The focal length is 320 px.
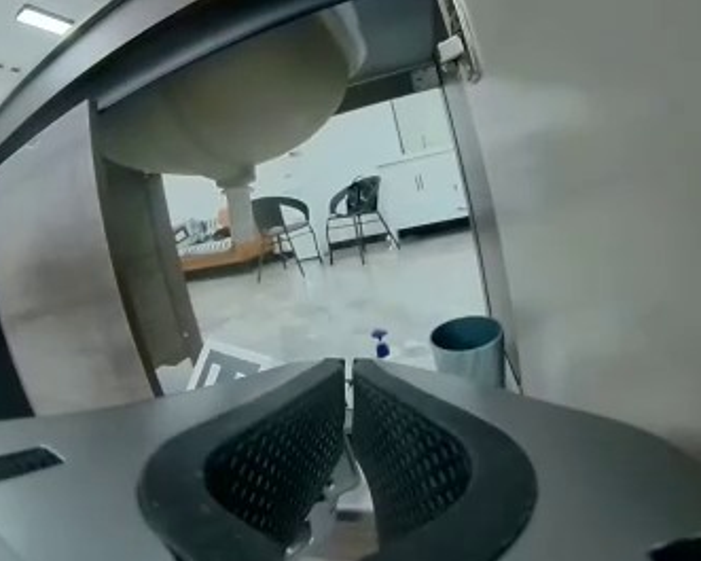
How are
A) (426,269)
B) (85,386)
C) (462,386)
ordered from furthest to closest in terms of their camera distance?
1. (426,269)
2. (85,386)
3. (462,386)

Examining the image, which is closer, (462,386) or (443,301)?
(462,386)

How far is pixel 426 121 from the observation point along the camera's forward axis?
118.25 inches

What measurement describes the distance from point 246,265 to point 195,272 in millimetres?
632

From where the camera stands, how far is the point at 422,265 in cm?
204.9

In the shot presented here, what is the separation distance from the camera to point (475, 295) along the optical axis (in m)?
1.34

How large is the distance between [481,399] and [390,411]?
2.9 centimetres

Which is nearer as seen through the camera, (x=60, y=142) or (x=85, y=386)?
(x=60, y=142)

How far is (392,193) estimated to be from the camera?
2.72m

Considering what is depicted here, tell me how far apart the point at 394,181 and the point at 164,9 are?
2625 millimetres

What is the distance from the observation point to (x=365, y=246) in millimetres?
3307

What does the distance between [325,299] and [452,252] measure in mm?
941

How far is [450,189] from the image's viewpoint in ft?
8.54

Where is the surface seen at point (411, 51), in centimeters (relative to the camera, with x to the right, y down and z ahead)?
(10.6, -38.3, 44.6)

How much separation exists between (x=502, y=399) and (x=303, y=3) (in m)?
0.27

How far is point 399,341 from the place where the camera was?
3.703 ft

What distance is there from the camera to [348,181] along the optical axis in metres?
3.24

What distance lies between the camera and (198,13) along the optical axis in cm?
18.7

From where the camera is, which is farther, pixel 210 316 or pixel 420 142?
pixel 420 142

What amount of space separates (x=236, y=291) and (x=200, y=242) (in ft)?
3.92

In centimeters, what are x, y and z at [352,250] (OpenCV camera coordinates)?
(2.0, -29.0, 318.6)

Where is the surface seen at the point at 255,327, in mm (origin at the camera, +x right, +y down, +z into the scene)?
(-491, 251, 1667)

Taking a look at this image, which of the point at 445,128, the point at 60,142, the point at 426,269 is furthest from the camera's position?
the point at 445,128
